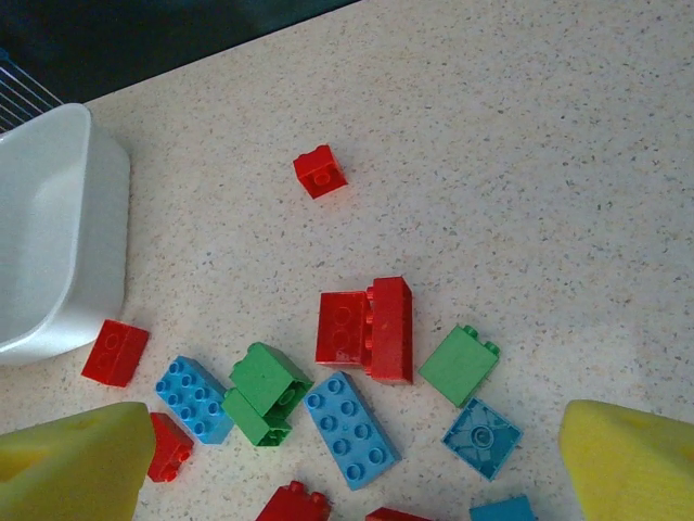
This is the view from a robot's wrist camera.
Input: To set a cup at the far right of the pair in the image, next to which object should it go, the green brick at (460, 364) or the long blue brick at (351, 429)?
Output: the green brick
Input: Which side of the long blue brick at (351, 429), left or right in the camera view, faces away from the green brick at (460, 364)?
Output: left
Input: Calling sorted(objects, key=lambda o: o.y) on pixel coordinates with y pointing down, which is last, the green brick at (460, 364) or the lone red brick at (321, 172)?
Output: the green brick
